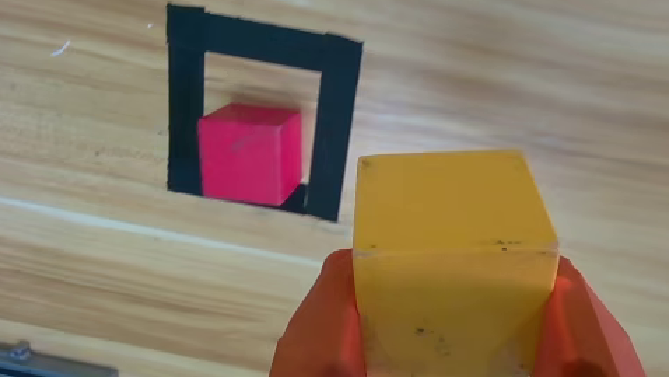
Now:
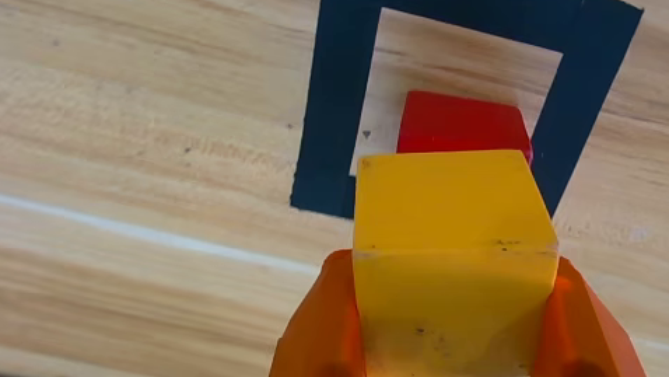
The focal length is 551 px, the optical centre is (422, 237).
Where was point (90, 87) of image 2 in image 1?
[34, 114]
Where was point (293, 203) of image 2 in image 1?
[169, 188]
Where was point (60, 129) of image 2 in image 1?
[17, 143]
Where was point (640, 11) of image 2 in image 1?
[361, 44]
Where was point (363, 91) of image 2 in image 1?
[202, 106]
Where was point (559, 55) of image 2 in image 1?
[319, 73]
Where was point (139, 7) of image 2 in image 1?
[62, 61]
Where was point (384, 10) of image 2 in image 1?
[207, 53]
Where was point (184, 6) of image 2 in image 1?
[88, 59]
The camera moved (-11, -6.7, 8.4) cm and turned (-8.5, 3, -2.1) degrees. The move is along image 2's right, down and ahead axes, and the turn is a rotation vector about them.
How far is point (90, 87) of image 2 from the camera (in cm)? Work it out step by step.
In image 1: (34, 114)
Lens distortion: small
Without the rotation = (34, 114) rotated by (8.5, -3, 2.1) degrees = (-25, 1)
Shift in x = -25 - 90 = -115 px
Pixels from centre = -25 - 422 = -447 px
Depth = (focal length × move right - pixels from centre × move ahead) / shift = (551 × (-11) - (-447) × 8.4) / (-115) = (-6061 - (-3754.8)) / (-115) = -2306.2 / (-115) = 20.1 cm
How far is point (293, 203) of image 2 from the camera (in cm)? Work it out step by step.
In image 1: (169, 188)
Lens distortion: small
Without the rotation = (169, 188) rotated by (8.5, -3, 2.1) degrees = (129, 91)
Shift in x = 129 - 293 = -164 px
Pixels from centre = 129 - 422 = -293 px
Depth = (focal length × move right - pixels from centre × move ahead) / shift = (551 × (-11) - (-293) × 8.4) / (-164) = (-6061 - (-2461.2)) / (-164) = -3599.8 / (-164) = 22.0 cm
